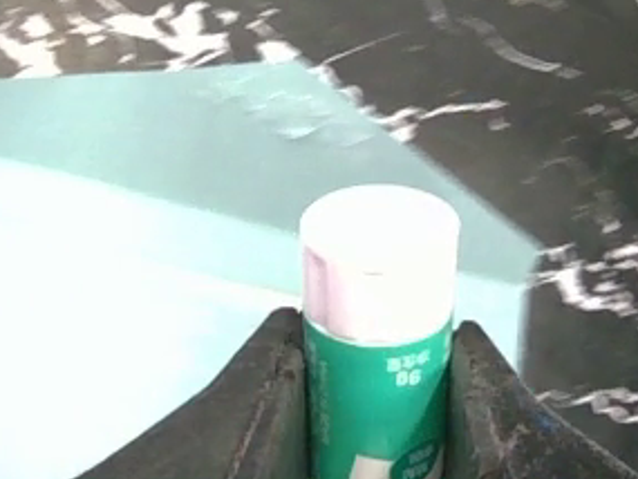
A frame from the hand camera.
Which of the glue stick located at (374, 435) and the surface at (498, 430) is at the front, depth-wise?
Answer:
the surface at (498, 430)
